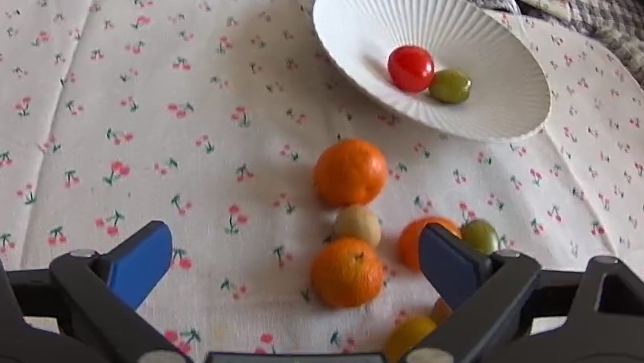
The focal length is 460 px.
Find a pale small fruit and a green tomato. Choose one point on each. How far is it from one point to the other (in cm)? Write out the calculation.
Pale small fruit: pixel (358, 224), depth: about 24.5 cm
Green tomato: pixel (450, 85), depth: about 35.2 cm
Gap across the image: about 12.4 cm
Depth gap = 35.2 - 24.5 = 10.7 cm
Total distance = sqrt(gap across the image^2 + depth gap^2) = sqrt(12.4^2 + 10.7^2) = 16.4 cm
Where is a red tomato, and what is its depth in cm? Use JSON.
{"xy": [410, 68], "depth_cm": 35.1}
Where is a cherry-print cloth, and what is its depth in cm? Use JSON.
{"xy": [57, 139], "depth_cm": 26.6}
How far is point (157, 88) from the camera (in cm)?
31.8
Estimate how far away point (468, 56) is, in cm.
40.6
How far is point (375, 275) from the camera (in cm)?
22.0
